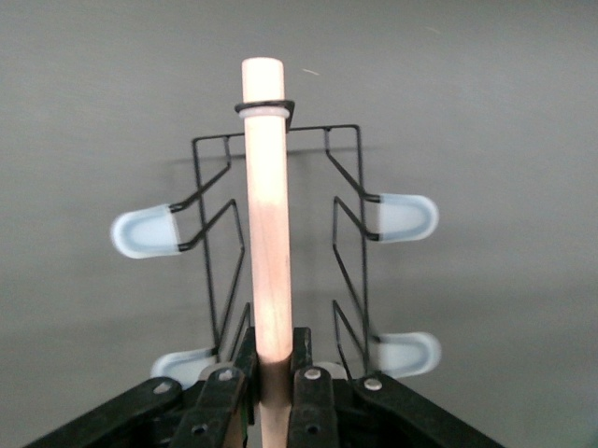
**What's the camera's distance to the light wooden handle at (266, 215)? Tell me briefly.**
Depth: 12.5 cm.

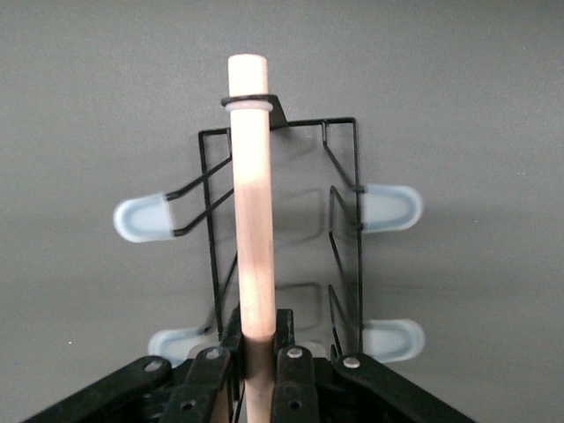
**What's the camera's distance to the surface at (81, 30)? Tell me briefly.**
Depth: 28.1 cm.

